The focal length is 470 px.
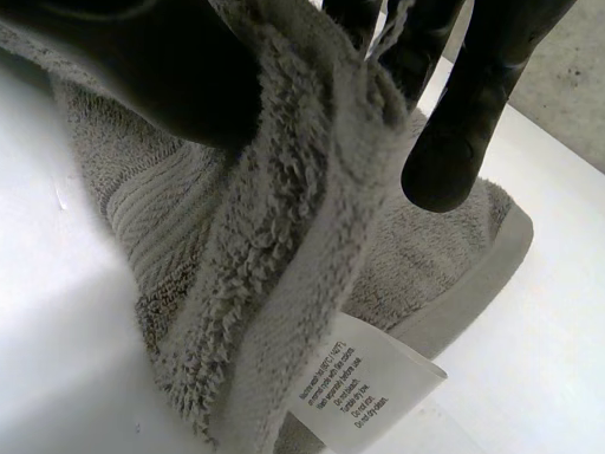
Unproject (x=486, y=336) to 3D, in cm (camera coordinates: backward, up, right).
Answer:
(-24.4, -5.6, 9.5)

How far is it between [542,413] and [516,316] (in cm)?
5.7

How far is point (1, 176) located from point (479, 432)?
0.223 m

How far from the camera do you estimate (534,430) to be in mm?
216

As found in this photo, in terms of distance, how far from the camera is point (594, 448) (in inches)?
8.83

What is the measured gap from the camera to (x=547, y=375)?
0.244 meters

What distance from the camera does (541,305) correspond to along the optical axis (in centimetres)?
28.8

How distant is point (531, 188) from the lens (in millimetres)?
437

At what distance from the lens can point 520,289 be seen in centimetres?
29.1

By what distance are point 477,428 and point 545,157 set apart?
1.384ft

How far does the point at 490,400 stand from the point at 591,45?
53.8 cm

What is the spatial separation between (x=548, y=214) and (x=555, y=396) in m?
0.213

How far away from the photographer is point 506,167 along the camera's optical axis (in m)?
0.456

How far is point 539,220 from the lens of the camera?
387 mm

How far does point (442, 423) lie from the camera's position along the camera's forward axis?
0.645ft

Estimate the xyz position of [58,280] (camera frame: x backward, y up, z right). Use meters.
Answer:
(-0.160, -0.019, -0.085)

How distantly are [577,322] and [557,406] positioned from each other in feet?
0.259

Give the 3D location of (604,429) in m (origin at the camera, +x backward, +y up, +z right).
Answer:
(-0.236, -0.100, 0.149)
